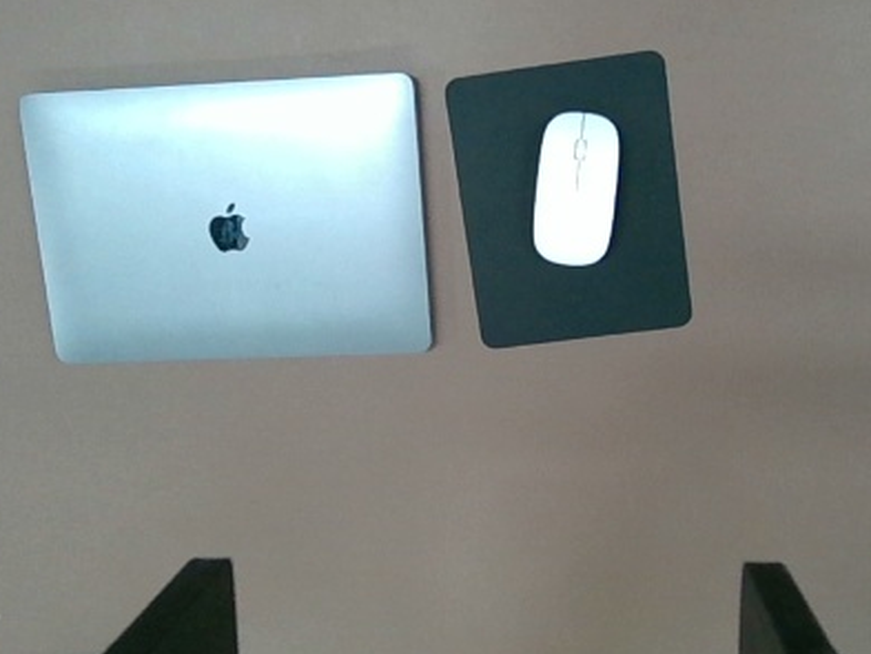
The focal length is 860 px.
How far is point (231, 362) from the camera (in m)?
0.683
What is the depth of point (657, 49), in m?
0.629
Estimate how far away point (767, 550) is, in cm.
69.3
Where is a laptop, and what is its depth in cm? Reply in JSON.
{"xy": [227, 216], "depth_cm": 65.6}
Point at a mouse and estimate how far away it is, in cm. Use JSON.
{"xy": [579, 185], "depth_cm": 62.7}
